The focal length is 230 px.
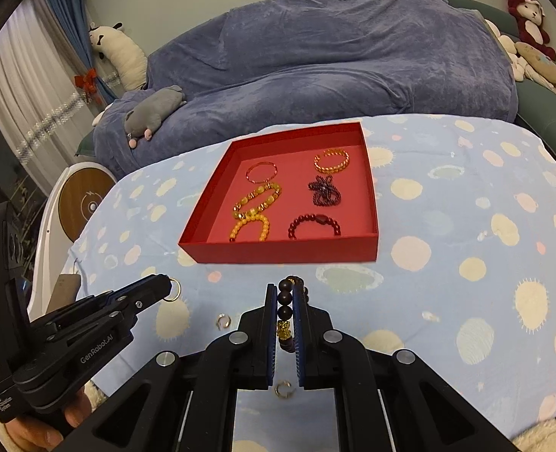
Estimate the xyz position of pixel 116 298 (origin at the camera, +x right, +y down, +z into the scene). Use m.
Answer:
(-0.113, 0.049, 0.130)

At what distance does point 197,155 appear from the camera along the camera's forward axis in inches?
22.10

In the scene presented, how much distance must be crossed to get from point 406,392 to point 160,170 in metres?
0.689

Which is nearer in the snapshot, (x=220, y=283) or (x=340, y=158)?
(x=220, y=283)

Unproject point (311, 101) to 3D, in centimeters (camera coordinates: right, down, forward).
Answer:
(12.5, -48.1, 81.0)

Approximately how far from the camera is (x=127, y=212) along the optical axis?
499mm

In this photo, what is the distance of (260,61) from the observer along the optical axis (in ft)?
3.499

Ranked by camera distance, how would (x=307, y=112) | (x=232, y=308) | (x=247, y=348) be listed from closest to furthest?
(x=247, y=348) → (x=232, y=308) → (x=307, y=112)

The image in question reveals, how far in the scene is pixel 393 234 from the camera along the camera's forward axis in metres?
0.256

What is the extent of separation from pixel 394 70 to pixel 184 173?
919 mm

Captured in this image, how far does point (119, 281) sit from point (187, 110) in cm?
104.8

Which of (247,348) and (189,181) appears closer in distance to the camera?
(247,348)

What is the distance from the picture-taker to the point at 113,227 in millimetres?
486

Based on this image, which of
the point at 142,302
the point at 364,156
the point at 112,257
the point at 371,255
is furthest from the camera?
the point at 112,257

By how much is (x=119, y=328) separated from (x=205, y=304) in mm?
184

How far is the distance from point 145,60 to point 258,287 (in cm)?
198.6

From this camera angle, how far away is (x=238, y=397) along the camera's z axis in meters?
0.188

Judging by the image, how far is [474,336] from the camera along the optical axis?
5.85 inches

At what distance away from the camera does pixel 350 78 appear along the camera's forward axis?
76.9cm

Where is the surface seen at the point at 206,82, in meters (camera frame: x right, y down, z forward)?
(-0.455, -0.911, 1.246)

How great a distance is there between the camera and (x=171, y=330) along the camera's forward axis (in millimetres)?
261

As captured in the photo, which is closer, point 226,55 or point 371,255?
point 371,255

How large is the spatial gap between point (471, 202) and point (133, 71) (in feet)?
6.967
